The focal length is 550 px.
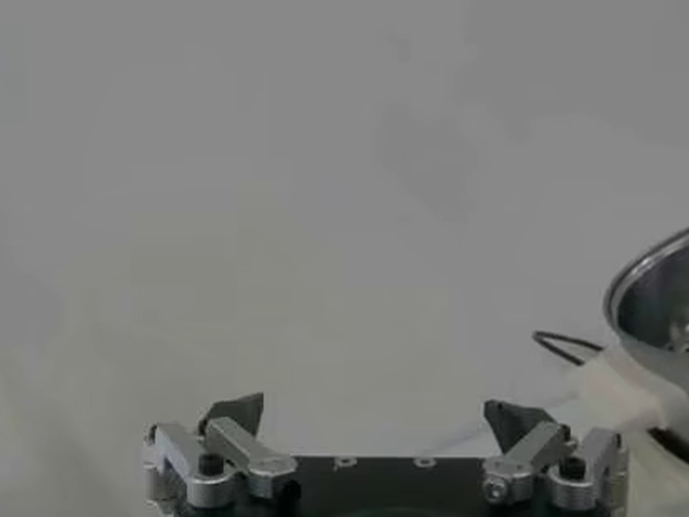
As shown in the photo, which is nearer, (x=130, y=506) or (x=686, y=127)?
(x=686, y=127)

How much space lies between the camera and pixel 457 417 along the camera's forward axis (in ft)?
2.312

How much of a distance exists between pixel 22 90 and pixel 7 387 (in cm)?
37.6

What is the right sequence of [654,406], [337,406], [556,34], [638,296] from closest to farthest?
[654,406]
[638,296]
[556,34]
[337,406]

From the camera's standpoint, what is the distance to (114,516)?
740 millimetres

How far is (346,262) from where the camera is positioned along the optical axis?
2.206 feet

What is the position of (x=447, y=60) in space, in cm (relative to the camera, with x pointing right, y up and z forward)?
(11.6, 22.1, 62.6)

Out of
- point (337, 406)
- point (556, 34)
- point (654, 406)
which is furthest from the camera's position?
point (337, 406)

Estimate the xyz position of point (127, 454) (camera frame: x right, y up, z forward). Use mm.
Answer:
(-291, -263, 724)

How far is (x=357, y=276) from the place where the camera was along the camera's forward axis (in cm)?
67.5

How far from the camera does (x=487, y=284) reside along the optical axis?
665mm

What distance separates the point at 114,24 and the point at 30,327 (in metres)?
0.386

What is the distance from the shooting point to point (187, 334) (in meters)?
0.695

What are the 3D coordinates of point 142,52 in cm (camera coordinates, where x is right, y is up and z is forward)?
(-23.1, 23.5, 63.8)

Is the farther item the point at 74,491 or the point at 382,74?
the point at 74,491

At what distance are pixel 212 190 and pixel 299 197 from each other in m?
0.105

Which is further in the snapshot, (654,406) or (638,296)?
(638,296)

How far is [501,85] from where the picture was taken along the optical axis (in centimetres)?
62.7

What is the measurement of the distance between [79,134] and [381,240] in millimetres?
380

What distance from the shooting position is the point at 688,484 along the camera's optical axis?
1.008ft

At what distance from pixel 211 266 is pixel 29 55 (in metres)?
0.317

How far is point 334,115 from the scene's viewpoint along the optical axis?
64.3cm
